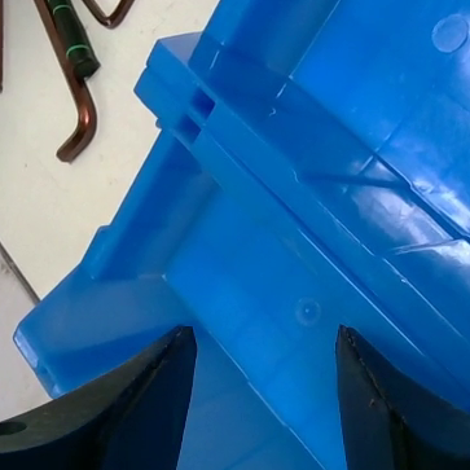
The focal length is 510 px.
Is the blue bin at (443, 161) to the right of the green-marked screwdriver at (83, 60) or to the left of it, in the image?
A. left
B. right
B
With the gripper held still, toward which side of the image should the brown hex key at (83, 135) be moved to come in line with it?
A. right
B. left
A
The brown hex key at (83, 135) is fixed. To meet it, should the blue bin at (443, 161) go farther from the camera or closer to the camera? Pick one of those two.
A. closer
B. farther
B
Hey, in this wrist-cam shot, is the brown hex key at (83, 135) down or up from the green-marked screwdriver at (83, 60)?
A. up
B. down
B
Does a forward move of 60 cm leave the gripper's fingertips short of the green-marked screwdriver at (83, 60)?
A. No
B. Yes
A
